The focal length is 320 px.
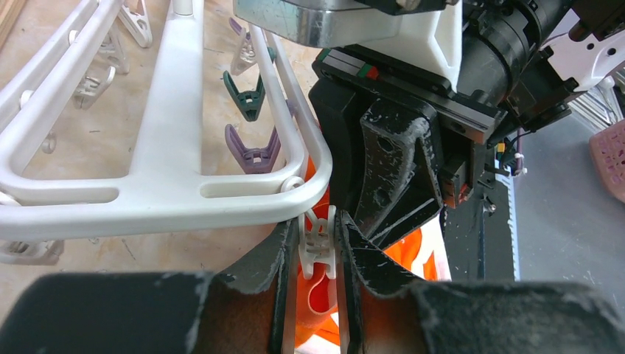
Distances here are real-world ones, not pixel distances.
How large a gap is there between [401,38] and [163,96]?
108mm

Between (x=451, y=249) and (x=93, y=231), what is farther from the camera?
(x=451, y=249)

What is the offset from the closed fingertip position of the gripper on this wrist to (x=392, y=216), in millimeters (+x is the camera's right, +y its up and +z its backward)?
(41, -3, -27)

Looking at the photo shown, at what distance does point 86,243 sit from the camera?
0.227m

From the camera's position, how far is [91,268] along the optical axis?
222 millimetres

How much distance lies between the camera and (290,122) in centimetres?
14.9

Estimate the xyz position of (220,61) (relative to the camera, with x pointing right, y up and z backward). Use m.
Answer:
(-0.107, 0.127, -0.349)

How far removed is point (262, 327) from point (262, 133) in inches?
11.33

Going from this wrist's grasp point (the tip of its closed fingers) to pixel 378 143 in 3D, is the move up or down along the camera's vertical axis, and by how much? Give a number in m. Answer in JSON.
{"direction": "up", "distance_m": 0.032}

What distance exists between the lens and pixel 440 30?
4.22 inches

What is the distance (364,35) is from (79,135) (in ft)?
0.858

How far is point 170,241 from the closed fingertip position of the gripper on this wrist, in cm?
15.9

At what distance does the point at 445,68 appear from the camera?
4.49 inches

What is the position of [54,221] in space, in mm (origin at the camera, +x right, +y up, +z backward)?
(-78, -13, -93)

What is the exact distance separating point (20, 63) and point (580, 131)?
36.67 inches

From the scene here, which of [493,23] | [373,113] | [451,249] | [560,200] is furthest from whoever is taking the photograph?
[560,200]

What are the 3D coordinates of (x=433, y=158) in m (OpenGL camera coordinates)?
(0.050, 0.008, -0.137)

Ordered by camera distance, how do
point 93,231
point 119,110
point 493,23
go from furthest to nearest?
point 119,110 → point 493,23 → point 93,231

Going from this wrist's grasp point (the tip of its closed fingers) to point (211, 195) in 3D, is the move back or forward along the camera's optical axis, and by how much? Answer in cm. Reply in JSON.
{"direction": "back", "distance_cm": 3.1}

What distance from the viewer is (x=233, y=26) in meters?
0.377

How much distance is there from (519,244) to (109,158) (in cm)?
50.1

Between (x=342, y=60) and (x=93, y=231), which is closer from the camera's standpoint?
(x=93, y=231)

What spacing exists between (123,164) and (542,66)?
46.6 centimetres

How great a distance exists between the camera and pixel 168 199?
0.354ft

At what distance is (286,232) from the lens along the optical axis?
0.372 feet

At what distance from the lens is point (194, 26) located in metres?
0.203
